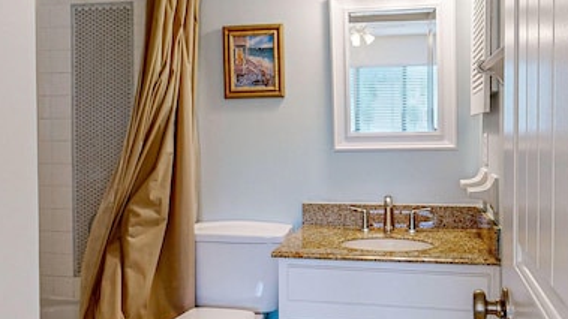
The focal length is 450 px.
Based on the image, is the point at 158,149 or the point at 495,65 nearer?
the point at 495,65

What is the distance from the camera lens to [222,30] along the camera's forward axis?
2339 mm

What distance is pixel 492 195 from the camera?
5.51ft

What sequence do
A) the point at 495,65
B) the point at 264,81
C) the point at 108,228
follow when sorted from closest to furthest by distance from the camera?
1. the point at 495,65
2. the point at 108,228
3. the point at 264,81

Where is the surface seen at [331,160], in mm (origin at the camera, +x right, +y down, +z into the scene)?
(249, 6, 2269)

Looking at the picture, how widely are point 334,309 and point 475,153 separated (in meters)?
1.00

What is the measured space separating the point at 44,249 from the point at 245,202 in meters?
1.07

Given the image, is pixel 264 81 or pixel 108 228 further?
pixel 264 81

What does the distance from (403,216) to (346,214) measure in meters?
0.28

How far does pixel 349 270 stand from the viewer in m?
1.75

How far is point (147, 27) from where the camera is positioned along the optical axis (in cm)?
206

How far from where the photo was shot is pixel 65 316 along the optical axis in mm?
2446

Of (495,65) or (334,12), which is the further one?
(334,12)

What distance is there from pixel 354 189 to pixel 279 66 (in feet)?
2.39

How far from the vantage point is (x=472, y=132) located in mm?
2081

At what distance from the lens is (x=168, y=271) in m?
2.14

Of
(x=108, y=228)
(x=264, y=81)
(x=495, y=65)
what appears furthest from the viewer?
(x=264, y=81)

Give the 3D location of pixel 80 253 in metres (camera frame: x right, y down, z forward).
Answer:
(-1.04, 0.48, 2.46)

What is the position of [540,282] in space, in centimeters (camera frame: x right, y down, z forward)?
(36, 17, 61)

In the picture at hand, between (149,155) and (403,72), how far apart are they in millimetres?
1242

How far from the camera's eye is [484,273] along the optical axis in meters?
1.62

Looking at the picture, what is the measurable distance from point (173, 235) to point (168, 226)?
0.05 metres

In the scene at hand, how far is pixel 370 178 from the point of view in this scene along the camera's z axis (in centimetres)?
223
